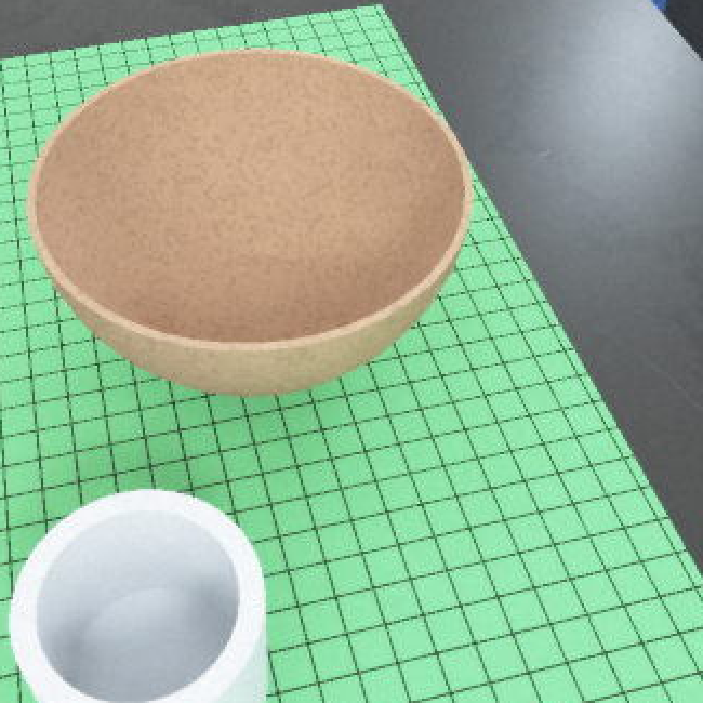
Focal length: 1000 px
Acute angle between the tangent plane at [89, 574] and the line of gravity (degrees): 0
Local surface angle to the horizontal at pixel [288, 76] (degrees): 81
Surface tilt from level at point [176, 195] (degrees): 53
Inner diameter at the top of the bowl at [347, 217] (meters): 0.108
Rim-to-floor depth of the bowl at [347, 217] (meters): 0.053
